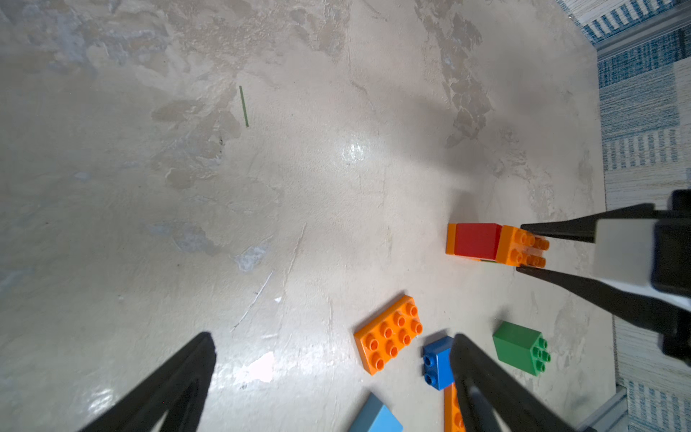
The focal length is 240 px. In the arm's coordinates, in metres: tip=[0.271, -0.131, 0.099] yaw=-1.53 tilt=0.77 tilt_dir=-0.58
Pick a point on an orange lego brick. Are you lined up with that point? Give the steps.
Orange lego brick: pixel (392, 330)
Spot straight below the gripper: (274, 302)
Gap right in the image: about 0.094 m
Gap up in the image: about -0.028 m
Image right, in the arm's axes = (cos(yaw), sin(yaw)) = (cos(-1.53), sin(-1.53)) = (0.041, -0.999)
Image up, in the arm's axes = (-sin(yaw), cos(yaw)) = (0.999, 0.041)
Move = gap right * image right + gap up * image up = 0.094 * (0.041, -0.999) + (-0.028) * (0.999, 0.041) = (-0.024, -0.095) m
Target = tip + move = (0.271, -0.131) + (-0.024, -0.095) = (0.247, -0.226) m
Length of the move = sqrt((-0.024)^2 + (-0.095)^2) = 0.098 m
Lined up (within 0.02 m)? 0.098 >= 0.02, so no
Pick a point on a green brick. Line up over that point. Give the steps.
Green brick: pixel (519, 342)
Spot straight below the gripper: (274, 302)
Gap right in the image: about 0.269 m
Gap up in the image: about -0.064 m
Image right, in the arm's axes = (cos(yaw), sin(yaw)) = (cos(-1.53), sin(-1.53)) = (0.041, -0.999)
Image up, in the arm's axes = (-sin(yaw), cos(yaw)) = (0.999, 0.041)
Move = gap right * image right + gap up * image up = 0.269 * (0.041, -0.999) + (-0.064) * (0.999, 0.041) = (-0.053, -0.271) m
Target = tip + move = (0.271, -0.131) + (-0.053, -0.271) = (0.218, -0.402) m
Length of the move = sqrt((-0.053)^2 + (-0.271)^2) = 0.276 m
Already lined up (within 0.02 m)? 0.276 >= 0.02, so no
